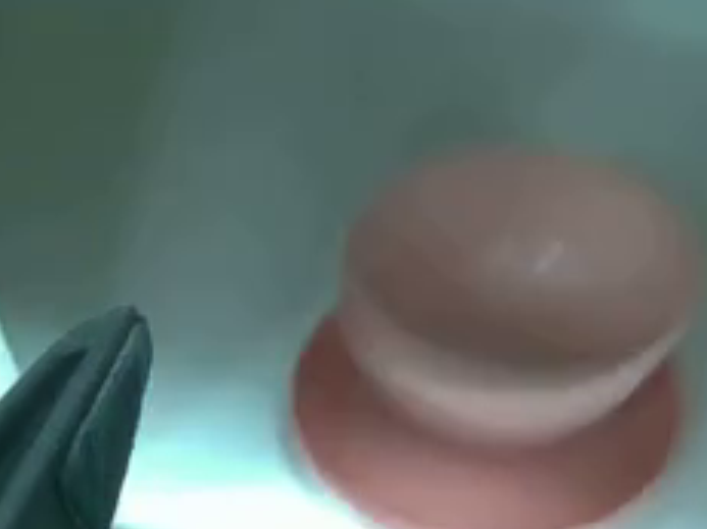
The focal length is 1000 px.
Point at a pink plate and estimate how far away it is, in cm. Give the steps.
Location: (482, 499)
Edge pixels: (298, 425), (659, 471)
Apparent size = √((659 − 298)² + (471 − 425)²) = 364 px
Actual size ≈ 14.6 cm
Distance from the camera = focal length × actual size / apparent size = 1000 × 14.6 / 364 = 40.1 cm
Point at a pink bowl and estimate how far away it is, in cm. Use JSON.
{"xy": [515, 307], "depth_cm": 44.7}
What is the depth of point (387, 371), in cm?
38.2
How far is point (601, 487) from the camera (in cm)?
38.4
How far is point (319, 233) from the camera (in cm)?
51.0
